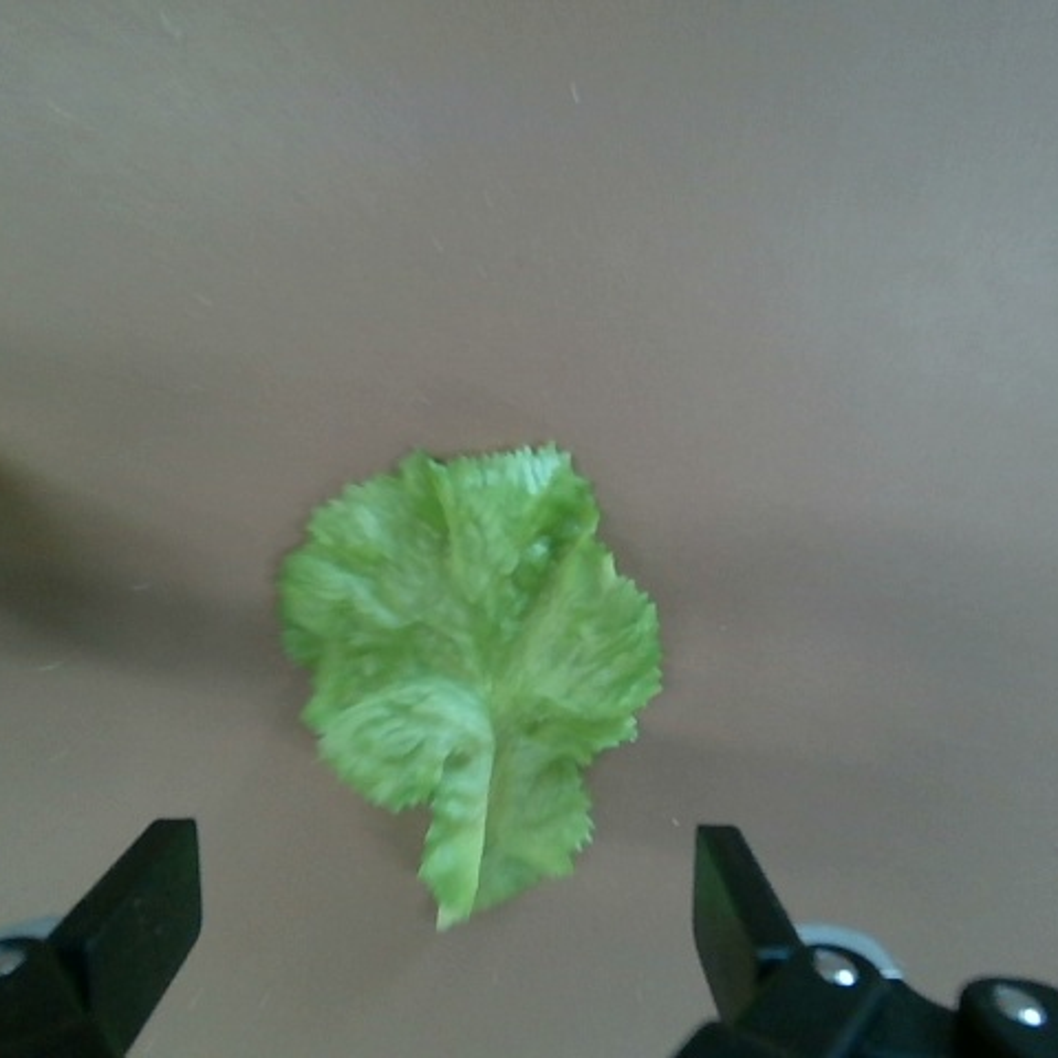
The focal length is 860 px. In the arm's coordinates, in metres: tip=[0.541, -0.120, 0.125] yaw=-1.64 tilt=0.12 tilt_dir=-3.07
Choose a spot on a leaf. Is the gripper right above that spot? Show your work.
Leaf: at (472, 664)
Going straight down, the gripper lands at: (466, 641)
Gap right in the picture ≈ 0.002 m
Gap up in the picture ≈ -0.008 m
Picture right, in the arm's axes = (cos(yaw), sin(yaw)) = (cos(-1.64), sin(-1.64)) = (-0.069, -0.998)
Picture up, in the arm's axes = (-sin(yaw), cos(yaw)) = (0.998, -0.069)
Move = gap right × picture right + gap up × picture up = 0.002 × (-0.069, -0.998) + (-0.008) × (0.998, -0.069) = (-0.008, -0.001) m
New position = tip + move = (0.541, -0.120) + (-0.008, -0.001) = (0.533, -0.121) m
Length of the move = √((-0.008)² + (-0.001)²) = 0.008 m
Lined up (within 0.02 m)? 0.008 < 0.02, so yes
